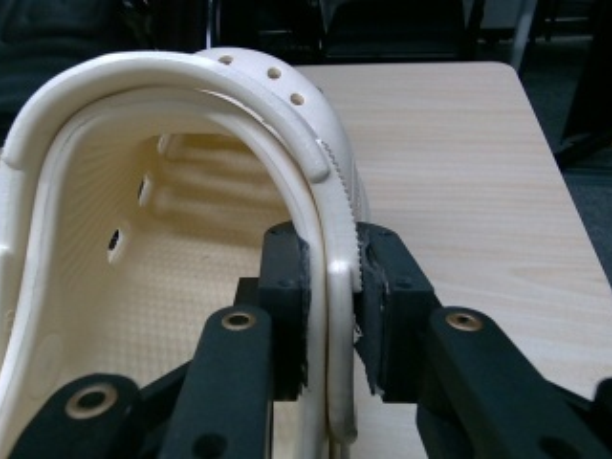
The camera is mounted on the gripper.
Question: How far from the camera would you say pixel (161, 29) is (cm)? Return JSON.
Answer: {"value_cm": 29.5}

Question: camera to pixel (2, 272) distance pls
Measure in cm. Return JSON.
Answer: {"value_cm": 9.7}

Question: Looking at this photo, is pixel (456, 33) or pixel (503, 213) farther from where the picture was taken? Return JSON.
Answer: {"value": "pixel (456, 33)"}

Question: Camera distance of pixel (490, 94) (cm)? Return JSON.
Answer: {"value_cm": 46.6}

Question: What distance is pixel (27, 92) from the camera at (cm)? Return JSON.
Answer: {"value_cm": 28.8}

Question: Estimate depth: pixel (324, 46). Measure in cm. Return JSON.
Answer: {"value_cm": 119.5}

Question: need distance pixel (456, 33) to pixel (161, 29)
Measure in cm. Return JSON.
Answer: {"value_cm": 107.1}

